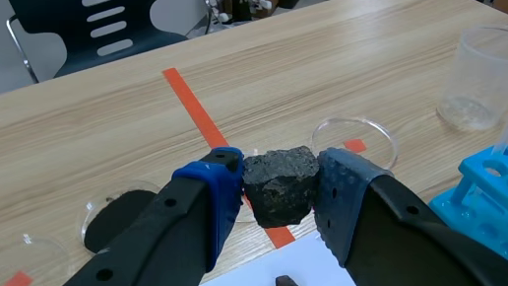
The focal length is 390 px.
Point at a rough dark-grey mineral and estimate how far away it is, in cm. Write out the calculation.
Location: (279, 177)
Endpoints: (277, 150), (288, 224)
Size in pixels = sqrt((288 - 277)**2 + (224 - 150)**2) = 75 px
Actual size ~ 2.7 cm
Depth = focal length * actual size / size in pixels = 390 * 2.7 / 75 = 14.0 cm
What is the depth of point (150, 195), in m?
0.389
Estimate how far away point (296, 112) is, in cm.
47.5
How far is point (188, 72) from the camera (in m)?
0.546
